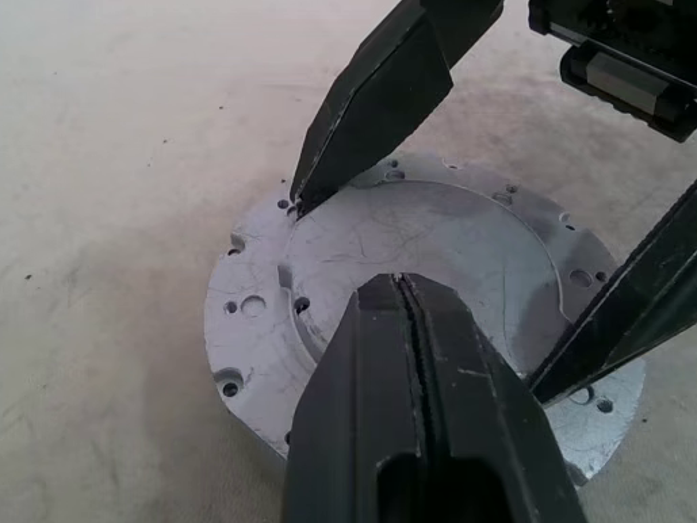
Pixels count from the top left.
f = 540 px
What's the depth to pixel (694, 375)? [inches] Roughly 5.6 inches.
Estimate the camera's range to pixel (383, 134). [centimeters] Roughly 13.6 centimeters.
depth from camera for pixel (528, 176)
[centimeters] Roughly 20.5 centimeters.
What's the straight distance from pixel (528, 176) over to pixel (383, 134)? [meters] Roughly 0.093 meters.
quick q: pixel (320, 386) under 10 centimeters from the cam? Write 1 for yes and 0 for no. 1
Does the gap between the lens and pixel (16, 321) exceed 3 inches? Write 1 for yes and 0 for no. 1
